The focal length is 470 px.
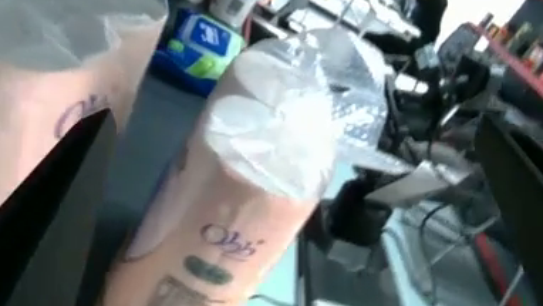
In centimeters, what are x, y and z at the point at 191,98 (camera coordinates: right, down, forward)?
(-11.2, -7.5, 64.8)

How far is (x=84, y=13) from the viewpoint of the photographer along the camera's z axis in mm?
216

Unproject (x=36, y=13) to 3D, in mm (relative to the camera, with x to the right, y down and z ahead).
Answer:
(-96, -57, 187)

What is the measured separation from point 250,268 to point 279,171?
53 mm

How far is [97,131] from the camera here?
0.371 ft

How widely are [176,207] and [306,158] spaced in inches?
2.73

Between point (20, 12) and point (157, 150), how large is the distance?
0.332 metres

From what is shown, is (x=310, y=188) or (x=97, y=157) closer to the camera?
(x=97, y=157)

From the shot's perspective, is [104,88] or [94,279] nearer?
[104,88]

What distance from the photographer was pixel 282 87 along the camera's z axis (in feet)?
0.925

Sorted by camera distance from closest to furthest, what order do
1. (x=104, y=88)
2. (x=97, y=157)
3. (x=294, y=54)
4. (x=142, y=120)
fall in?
(x=97, y=157)
(x=104, y=88)
(x=294, y=54)
(x=142, y=120)

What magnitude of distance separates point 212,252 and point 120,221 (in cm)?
19.7

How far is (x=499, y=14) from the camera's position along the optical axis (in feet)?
12.746

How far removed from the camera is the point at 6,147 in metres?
0.200

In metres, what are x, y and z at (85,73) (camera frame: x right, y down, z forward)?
(-0.082, -0.035, 0.203)

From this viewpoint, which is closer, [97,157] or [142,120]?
[97,157]

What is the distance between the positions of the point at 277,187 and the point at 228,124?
4.3 centimetres

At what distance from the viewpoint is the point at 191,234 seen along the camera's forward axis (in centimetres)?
22.7

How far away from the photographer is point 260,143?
233 mm

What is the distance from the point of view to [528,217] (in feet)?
0.333

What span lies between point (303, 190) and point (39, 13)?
138 millimetres

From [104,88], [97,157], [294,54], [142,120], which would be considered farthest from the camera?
[142,120]

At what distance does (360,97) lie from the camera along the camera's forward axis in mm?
297
